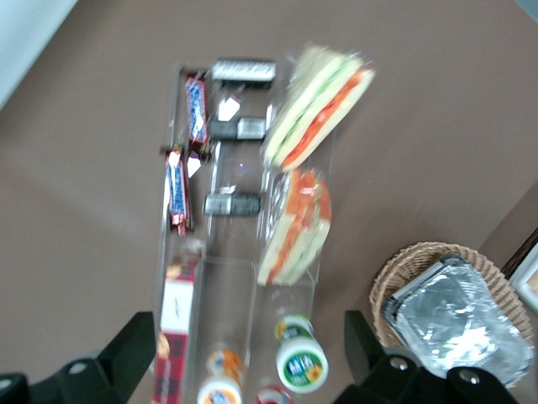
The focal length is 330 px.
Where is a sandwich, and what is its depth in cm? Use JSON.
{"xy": [331, 80], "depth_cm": 31.8}
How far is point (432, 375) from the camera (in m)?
0.10
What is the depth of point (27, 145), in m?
0.54
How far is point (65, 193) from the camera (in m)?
0.55
